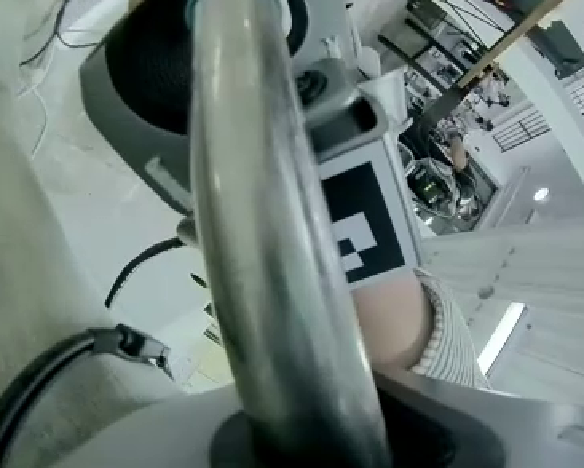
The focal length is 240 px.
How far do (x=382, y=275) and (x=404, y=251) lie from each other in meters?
0.014

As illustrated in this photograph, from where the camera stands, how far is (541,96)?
105.3 cm

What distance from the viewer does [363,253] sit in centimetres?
8.1

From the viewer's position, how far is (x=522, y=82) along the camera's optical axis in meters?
1.104

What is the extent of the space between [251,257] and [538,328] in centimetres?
279.0

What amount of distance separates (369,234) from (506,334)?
8.137 feet

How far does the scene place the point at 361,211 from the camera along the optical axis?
2.85 inches

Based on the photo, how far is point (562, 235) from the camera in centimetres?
170.8

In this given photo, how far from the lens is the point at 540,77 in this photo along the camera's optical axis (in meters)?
0.995

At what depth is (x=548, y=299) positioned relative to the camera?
149.4 centimetres

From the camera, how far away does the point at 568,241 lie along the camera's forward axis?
157.8 cm

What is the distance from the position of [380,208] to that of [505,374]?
8.681 feet

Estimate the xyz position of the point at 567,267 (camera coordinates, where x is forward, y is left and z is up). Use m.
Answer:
(1.459, -2.783, -0.316)

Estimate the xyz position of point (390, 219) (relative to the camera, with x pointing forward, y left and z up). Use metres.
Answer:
(0.072, -0.031, 0.005)

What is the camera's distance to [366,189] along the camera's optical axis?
0.224ft

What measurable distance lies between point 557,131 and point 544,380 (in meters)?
2.060

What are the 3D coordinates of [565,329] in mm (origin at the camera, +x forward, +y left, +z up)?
(1146, -2314, -831)
